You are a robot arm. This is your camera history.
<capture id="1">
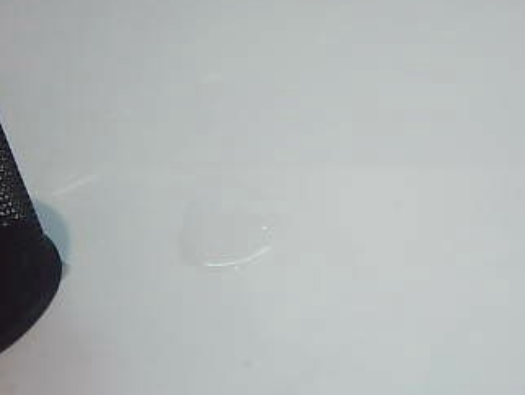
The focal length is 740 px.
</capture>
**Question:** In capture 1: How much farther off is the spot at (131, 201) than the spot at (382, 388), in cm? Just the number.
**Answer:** 9.3

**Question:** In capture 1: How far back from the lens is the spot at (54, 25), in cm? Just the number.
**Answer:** 48.3

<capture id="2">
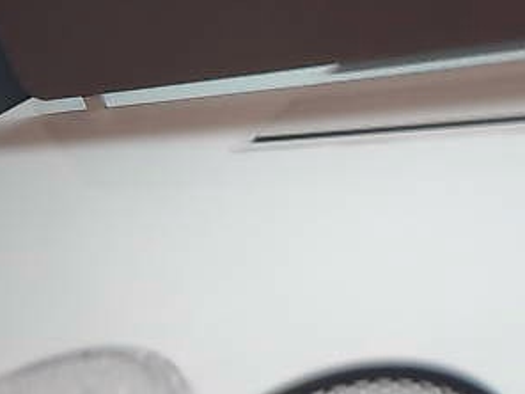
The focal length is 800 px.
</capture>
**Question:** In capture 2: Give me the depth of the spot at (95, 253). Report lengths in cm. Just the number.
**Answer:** 61.1

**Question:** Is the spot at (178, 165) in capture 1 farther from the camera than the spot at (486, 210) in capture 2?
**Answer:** no

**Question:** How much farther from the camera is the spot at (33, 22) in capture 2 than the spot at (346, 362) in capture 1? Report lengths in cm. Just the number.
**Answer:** 72.7

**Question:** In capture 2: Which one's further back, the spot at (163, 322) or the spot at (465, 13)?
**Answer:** spot at (465, 13)

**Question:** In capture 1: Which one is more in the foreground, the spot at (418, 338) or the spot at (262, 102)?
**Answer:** spot at (418, 338)

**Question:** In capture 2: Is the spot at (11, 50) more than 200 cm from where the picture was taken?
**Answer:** no

